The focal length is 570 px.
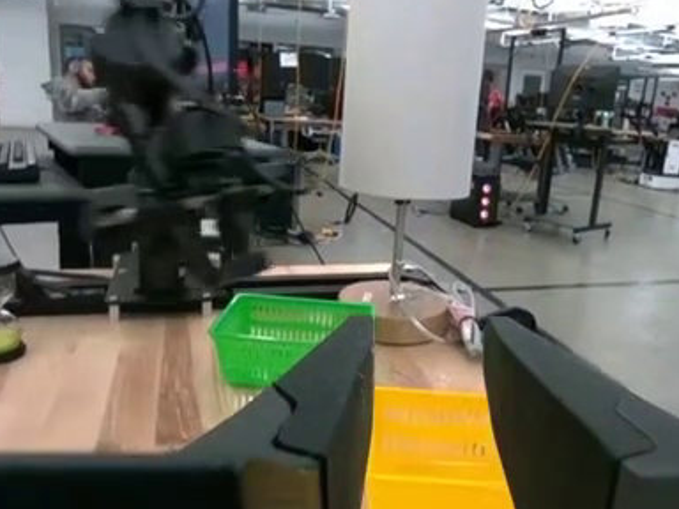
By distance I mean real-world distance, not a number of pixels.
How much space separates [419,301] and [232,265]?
270 millimetres

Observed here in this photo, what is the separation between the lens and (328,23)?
509.7 centimetres

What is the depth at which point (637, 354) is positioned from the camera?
2.73 metres

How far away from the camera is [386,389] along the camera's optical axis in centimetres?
45.2

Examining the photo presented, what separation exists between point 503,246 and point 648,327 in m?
1.61

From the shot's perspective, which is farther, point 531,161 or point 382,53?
point 531,161

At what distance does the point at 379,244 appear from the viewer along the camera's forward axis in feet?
13.78

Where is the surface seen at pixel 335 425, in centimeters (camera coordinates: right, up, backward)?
(0.0, -1.9, -6.6)

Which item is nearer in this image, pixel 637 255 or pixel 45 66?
pixel 637 255

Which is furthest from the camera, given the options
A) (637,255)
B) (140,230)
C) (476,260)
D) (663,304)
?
(637,255)

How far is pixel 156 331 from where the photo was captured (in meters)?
0.67

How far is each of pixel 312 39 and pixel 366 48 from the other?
483.4 cm

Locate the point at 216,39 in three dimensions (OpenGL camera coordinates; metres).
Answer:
(-0.236, 0.415, -1.118)

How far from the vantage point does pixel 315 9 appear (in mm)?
5040

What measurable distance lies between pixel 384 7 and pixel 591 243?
184.87 inches

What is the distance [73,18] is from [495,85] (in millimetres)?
3826

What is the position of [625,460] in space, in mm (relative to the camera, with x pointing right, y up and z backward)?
(29, -21, -57)

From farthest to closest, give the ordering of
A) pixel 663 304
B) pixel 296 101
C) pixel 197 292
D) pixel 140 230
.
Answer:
1. pixel 296 101
2. pixel 663 304
3. pixel 197 292
4. pixel 140 230

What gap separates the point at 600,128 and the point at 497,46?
1326 mm

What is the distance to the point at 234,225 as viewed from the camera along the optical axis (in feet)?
1.72

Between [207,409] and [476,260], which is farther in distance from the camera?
[476,260]

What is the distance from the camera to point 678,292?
3650 mm

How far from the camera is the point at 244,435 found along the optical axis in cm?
6.3
